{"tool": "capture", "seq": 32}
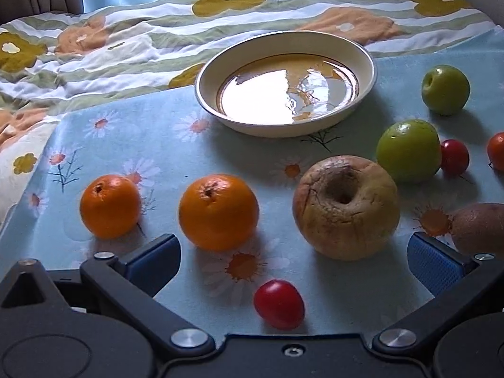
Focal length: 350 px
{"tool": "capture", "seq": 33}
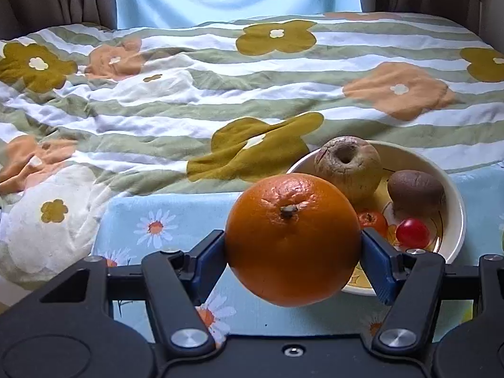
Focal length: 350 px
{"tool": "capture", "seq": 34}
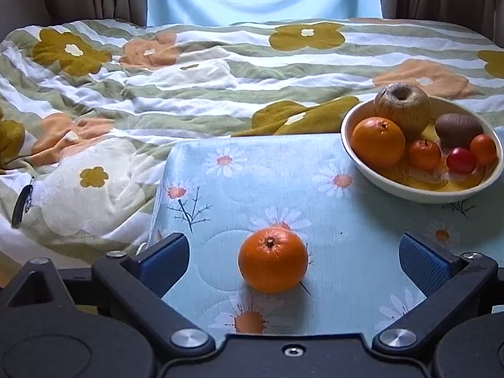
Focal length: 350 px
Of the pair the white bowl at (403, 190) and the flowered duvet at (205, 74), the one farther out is the flowered duvet.
